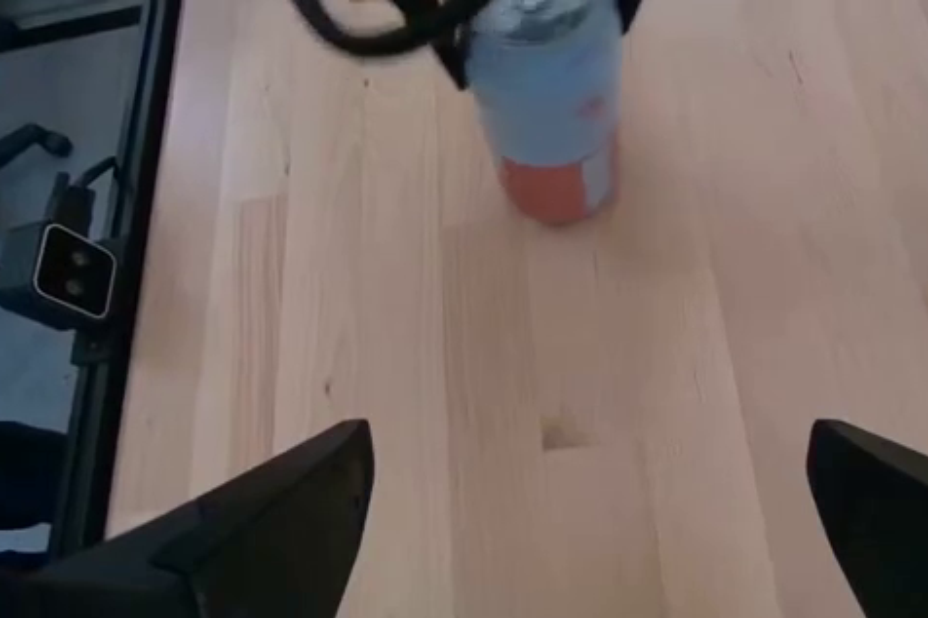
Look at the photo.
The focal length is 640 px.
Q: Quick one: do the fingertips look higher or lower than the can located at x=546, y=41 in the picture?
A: The fingertips are lower in the picture.
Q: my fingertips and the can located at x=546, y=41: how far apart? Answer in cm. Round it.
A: 18 cm away.
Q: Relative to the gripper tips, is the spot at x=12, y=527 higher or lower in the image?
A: The spot at x=12, y=527 is lower in the image.
